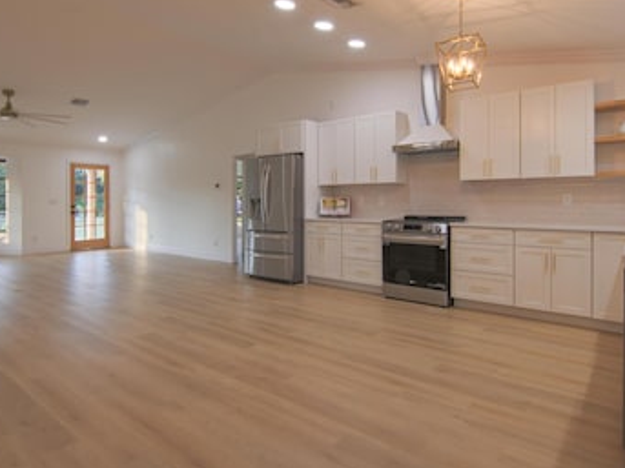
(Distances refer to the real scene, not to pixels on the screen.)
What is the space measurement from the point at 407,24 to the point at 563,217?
8.20 feet

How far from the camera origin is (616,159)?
434 centimetres

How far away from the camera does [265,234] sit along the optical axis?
645 cm

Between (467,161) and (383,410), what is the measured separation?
3.20 meters

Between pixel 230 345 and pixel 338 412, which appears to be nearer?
pixel 338 412

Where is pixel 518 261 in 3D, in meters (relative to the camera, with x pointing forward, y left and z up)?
(4.35, -1.93, -0.24)

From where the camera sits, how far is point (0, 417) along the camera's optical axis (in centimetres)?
239

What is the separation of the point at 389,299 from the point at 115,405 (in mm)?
3330

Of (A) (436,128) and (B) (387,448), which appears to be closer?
(B) (387,448)

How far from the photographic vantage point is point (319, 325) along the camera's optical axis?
165 inches

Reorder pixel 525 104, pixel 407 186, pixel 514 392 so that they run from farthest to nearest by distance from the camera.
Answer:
pixel 407 186 → pixel 525 104 → pixel 514 392

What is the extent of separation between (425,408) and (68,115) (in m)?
7.97

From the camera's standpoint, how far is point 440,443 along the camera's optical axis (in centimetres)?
223

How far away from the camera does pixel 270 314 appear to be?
4.60m

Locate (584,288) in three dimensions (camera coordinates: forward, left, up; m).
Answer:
(4.04, -2.34, -0.45)

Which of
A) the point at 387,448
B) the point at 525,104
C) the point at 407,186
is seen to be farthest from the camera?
the point at 407,186

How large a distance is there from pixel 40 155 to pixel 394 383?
31.0 feet

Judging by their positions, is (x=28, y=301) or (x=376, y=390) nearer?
(x=376, y=390)

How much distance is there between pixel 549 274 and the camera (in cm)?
420

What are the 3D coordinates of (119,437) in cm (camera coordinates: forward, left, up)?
(223, 95, -98)

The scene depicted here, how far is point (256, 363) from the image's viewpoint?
3.23 metres

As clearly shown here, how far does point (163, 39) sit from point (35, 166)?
5.55 metres

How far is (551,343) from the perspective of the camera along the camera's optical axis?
3.71 m
